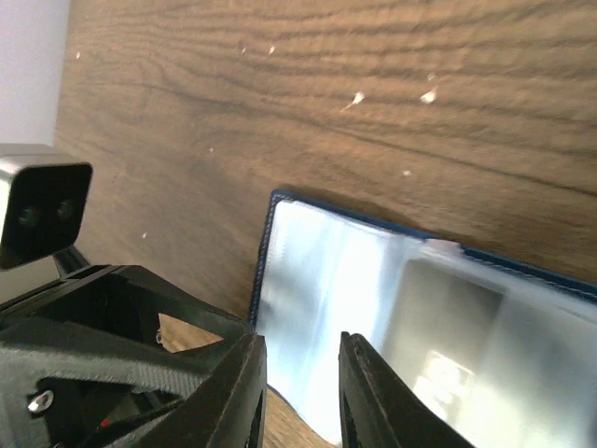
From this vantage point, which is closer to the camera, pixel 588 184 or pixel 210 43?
pixel 588 184

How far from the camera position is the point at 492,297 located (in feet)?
0.37

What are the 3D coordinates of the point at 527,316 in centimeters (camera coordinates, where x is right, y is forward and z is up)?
(6.8, 10.7, -2.8)

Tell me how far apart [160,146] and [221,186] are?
8.5 centimetres

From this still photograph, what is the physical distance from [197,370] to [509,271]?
0.11 meters

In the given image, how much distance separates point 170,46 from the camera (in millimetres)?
274

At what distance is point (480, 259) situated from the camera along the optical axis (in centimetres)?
12.5

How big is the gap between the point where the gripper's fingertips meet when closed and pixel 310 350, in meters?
0.07

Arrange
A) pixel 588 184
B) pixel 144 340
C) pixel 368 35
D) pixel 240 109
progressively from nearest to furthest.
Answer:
pixel 588 184, pixel 368 35, pixel 144 340, pixel 240 109

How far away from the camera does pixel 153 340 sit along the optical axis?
194 millimetres

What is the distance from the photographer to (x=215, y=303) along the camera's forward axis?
0.23m

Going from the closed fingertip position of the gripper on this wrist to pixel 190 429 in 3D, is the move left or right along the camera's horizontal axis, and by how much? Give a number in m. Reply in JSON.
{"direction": "left", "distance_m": 0.017}

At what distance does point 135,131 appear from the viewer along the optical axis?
0.31m

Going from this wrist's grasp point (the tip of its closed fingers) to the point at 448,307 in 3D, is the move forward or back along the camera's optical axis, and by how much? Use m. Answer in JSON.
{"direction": "forward", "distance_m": 0.027}

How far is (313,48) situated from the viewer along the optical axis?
0.593 feet

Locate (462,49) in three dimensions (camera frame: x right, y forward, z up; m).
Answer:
(0.061, 0.134, 0.065)

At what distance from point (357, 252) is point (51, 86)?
0.54 metres

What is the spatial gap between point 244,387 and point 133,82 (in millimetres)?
317

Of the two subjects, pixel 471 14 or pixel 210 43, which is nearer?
pixel 471 14

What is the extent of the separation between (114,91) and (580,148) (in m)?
0.36

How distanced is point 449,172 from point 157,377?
13.0 cm

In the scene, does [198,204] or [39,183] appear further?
[198,204]

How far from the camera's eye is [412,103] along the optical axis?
146 mm

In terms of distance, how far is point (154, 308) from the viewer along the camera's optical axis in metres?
0.18

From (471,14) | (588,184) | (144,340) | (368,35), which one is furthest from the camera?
(144,340)

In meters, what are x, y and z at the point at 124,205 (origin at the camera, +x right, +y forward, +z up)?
(-0.153, 0.322, 0.016)

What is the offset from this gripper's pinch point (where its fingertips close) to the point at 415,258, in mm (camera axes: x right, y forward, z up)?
(41, 35, 22)
